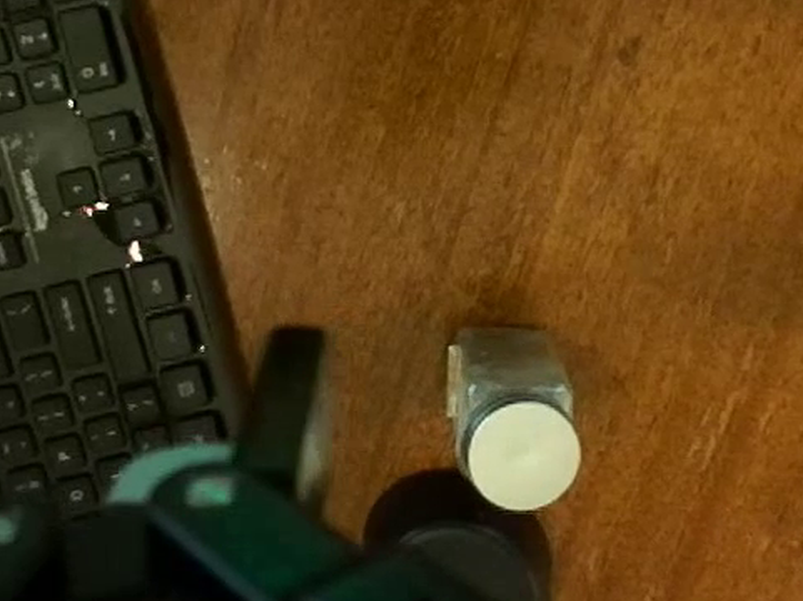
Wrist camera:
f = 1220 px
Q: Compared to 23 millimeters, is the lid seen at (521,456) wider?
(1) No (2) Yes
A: 2
